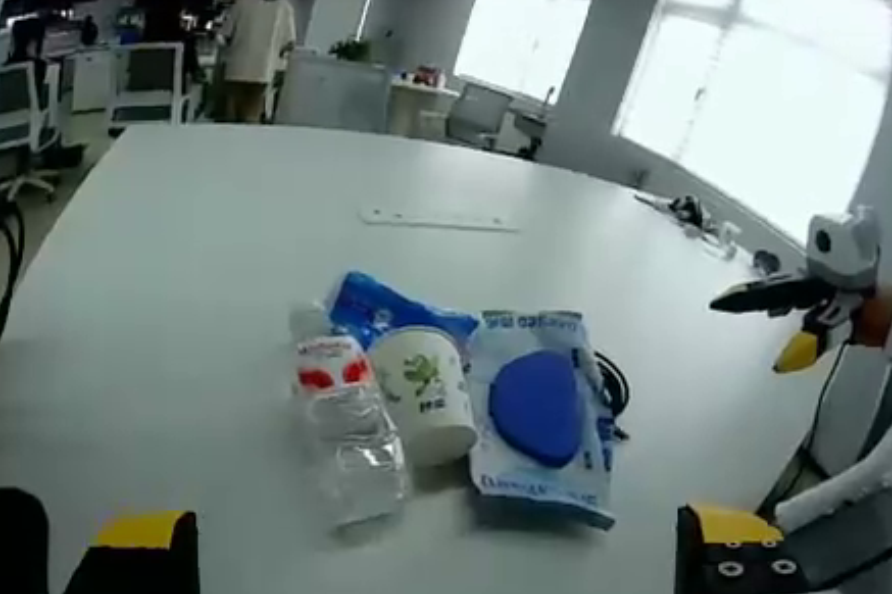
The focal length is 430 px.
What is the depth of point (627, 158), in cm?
260.3
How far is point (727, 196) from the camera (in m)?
2.05
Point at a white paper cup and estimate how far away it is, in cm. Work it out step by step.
Pixel: (417, 360)
Endpoints: (405, 329), (448, 459)
Size in the image = sqrt((448 - 405)^2 + (459 - 329)^2) = 137 px
Actual size ≈ 9.4 cm
Distance from the camera = focal length * actual size / size in the image = 430 * 9.4 / 137 = 29.5 cm
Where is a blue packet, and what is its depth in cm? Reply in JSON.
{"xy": [368, 309], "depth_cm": 38.9}
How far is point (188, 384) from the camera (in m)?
0.28
